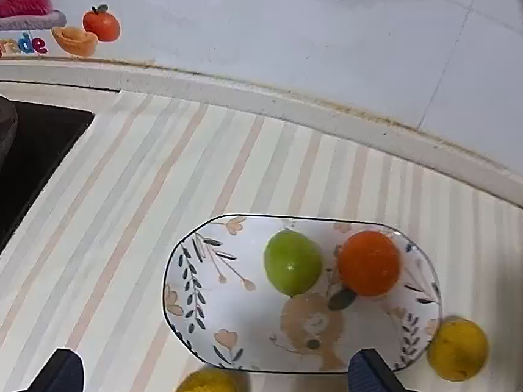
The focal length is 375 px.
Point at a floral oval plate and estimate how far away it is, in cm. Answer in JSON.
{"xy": [199, 323], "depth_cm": 35.1}
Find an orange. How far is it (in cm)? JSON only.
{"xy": [368, 262], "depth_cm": 32.7}
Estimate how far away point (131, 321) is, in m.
0.365
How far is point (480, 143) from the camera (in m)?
0.385
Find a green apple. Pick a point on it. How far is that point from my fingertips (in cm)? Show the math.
Where the fingertips would meet: at (213, 345), depth ≈ 13.1 cm
Green apple: at (292, 262), depth ≈ 33.1 cm
Forward = object depth - fingertip depth = 33.1 - 13.1 = 20.0 cm
Right of the fingertips ≈ 7.1 cm
Down from the fingertips ≈ -2.1 cm
Total distance = √(forward² + right² + down²) = √(20.0² + 7.1² + (-2.1)²) = 21.3 cm
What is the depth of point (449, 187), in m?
0.430
